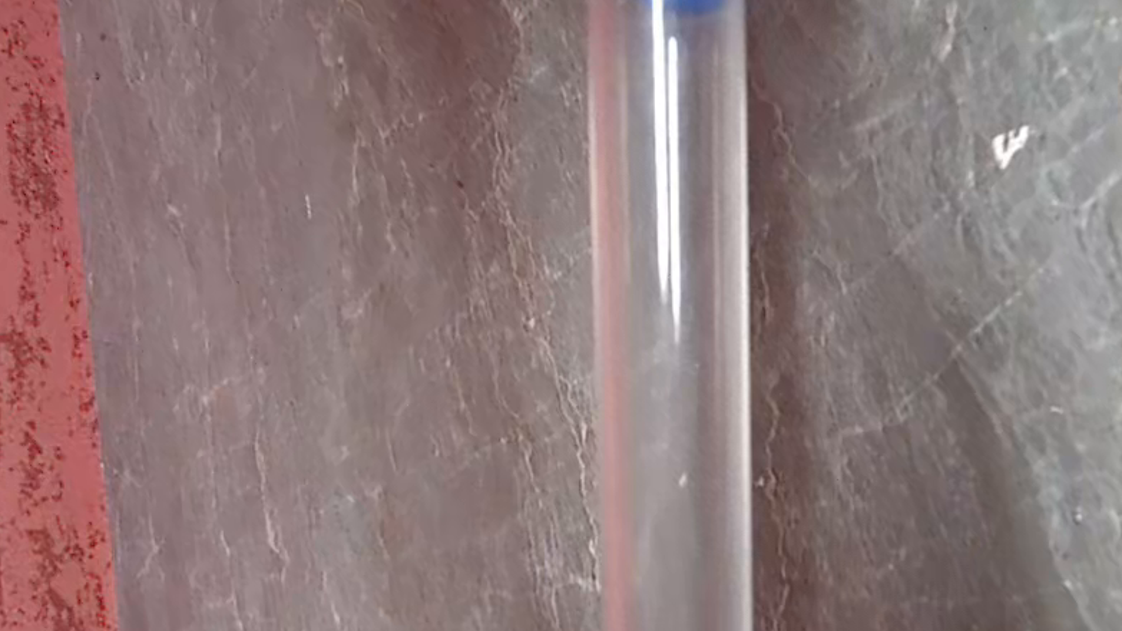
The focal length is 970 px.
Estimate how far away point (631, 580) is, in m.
0.090
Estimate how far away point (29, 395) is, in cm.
42.9
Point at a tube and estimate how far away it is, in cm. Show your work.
Pixel: (669, 181)
Edge pixels: (600, 507), (748, 507)
Apparent span = 748 - 600 = 148 px
Actual span ≈ 1.4 cm
Depth = focal length × actual span / apparent span = 970 × 1.4 / 148 = 9.2 cm
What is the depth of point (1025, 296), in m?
0.135
